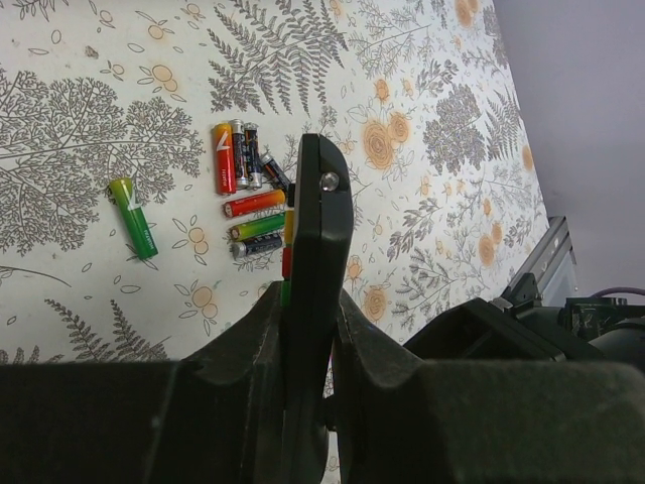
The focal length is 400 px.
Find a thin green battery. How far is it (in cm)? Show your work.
Location: (122, 187)
Edge pixels: (119, 179), (150, 256)
Apparent span = sqrt((150 - 119)^2 + (256 - 179)^2) = 83 px
Physical span: about 4.2 cm
Depth = focal length * physical span / apparent span = 400 * 4.2 / 83 = 20.2 cm
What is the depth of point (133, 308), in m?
0.206
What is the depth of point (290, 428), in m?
0.107
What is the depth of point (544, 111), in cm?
62.0
